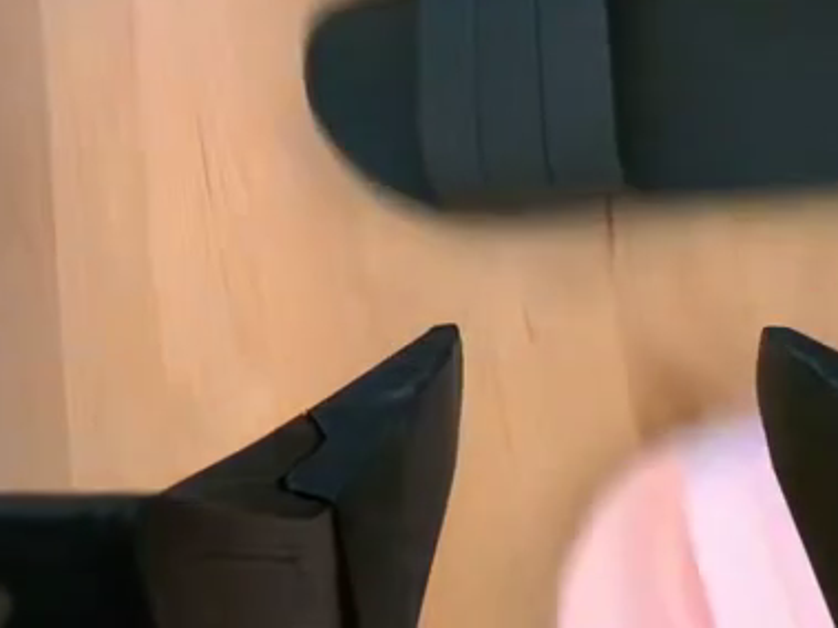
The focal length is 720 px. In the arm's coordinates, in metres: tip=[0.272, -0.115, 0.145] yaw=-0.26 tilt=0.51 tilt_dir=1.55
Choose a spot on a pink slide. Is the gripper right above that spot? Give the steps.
Pink slide: at (686, 560)
Going straight down, the gripper lands at: (614, 348)
Error right in the picture ~ 0.022 m
Error up in the picture ~ -0.068 m
Picture right, in the arm's axes = (cos(yaw), sin(yaw)) = (cos(-0.26), sin(-0.26)) = (0.966, -0.257)
Picture up, in the arm's axes = (-sin(yaw), cos(yaw)) = (0.257, 0.966)
Move = error right * picture right + error up * picture up = 0.022 * (0.966, -0.257) + (-0.068) * (0.257, 0.966) = (0.004, -0.071) m
New position = tip + move = (0.272, -0.115) + (0.004, -0.071) = (0.276, -0.186) m
Distance to move = sqrt(0.004**2 + (-0.071)**2) = 0.071 m
Lined up (within 0.02 m)? 0.071 >= 0.02, so no
